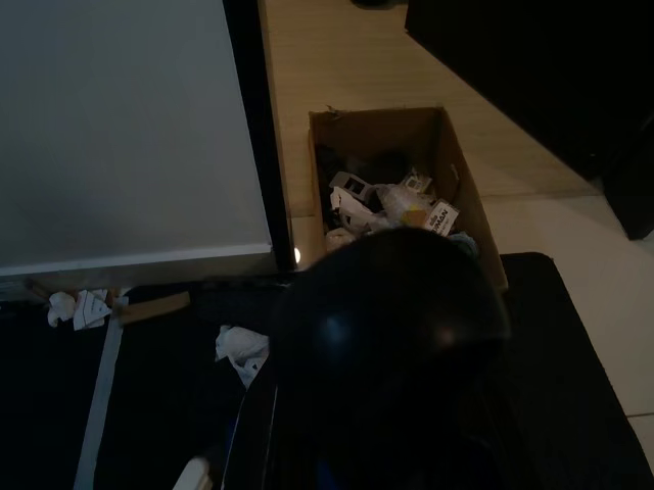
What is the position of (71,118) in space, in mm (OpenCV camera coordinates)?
(-291, -140, 467)

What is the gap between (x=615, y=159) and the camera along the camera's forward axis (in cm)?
89.4

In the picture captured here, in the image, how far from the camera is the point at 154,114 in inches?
18.65

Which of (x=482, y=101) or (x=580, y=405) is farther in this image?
(x=482, y=101)

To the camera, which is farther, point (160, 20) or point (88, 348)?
point (88, 348)

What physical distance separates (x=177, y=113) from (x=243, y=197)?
0.568 ft

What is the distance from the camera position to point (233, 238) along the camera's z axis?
71.4 centimetres

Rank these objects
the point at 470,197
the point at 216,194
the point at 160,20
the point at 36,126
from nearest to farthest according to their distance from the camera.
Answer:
the point at 160,20 < the point at 36,126 < the point at 216,194 < the point at 470,197

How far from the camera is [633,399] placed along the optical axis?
693 millimetres

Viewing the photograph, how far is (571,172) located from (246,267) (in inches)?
31.68

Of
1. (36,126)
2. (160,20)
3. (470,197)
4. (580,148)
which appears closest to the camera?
(160,20)

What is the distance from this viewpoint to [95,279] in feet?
2.447

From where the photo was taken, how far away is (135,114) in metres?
0.471

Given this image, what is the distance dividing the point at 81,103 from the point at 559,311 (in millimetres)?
838

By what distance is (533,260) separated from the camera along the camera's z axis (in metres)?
0.837

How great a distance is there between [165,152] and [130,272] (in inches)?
12.29

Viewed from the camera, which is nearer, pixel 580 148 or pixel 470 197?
pixel 470 197

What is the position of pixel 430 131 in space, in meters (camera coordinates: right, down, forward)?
(0.225, -0.234, 0.874)

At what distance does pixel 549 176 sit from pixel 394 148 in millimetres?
394

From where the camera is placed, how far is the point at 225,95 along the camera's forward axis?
0.464 meters

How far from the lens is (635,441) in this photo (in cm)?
64.8

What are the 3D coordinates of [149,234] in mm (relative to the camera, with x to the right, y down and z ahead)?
(-290, -11, 675)

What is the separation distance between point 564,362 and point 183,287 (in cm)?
70.8
